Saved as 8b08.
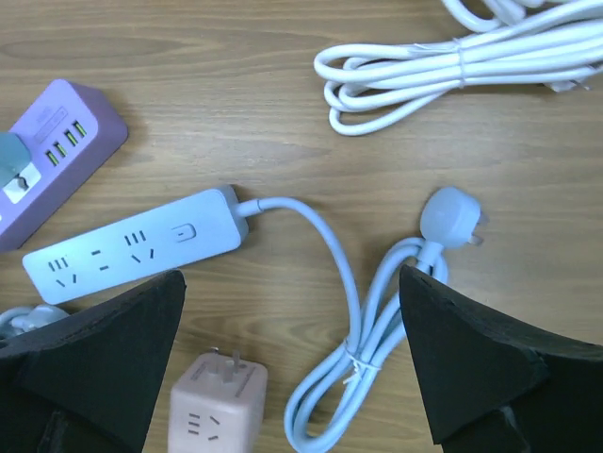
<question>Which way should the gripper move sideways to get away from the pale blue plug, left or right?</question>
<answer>Left</answer>
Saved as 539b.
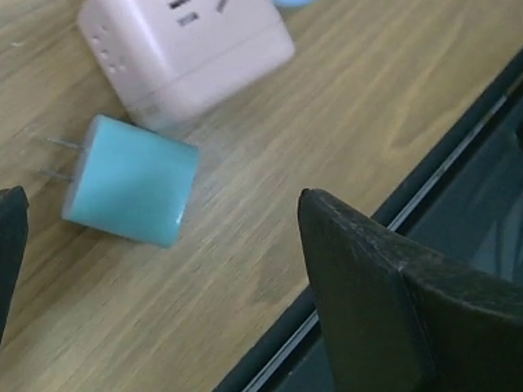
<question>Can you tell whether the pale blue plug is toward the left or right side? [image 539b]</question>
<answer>Left</answer>
